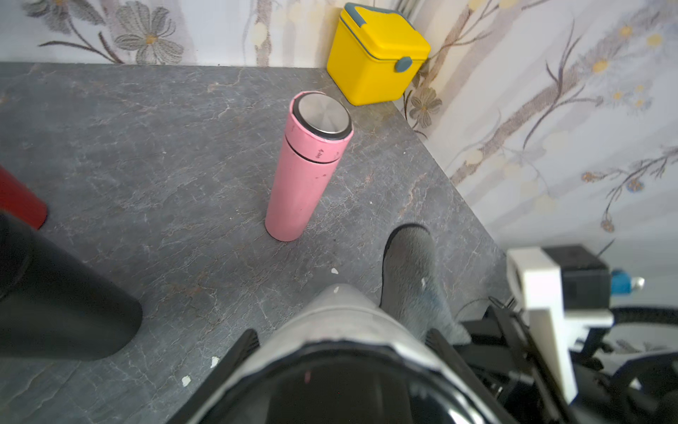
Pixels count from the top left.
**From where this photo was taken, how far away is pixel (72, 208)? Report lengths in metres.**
0.292 metres.

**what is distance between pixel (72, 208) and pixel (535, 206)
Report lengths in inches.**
33.4 inches.

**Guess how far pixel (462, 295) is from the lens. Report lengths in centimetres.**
47.3 centimetres.

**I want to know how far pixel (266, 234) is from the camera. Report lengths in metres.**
0.372 metres.

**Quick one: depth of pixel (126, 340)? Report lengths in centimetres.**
25.0 centimetres.

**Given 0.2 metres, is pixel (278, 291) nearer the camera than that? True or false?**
False.

